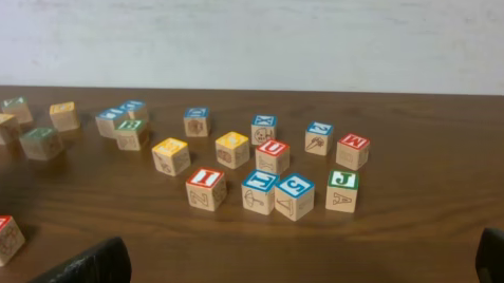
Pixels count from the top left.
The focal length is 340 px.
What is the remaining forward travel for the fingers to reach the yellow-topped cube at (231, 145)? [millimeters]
The yellow-topped cube at (231, 145) is 289 millimeters ahead.

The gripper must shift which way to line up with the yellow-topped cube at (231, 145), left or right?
Hmm, left.

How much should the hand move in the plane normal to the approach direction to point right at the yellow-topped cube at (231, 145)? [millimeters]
You'd move 76 millimeters left and 100 millimeters down.

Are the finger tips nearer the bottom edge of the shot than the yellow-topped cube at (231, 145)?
Yes.

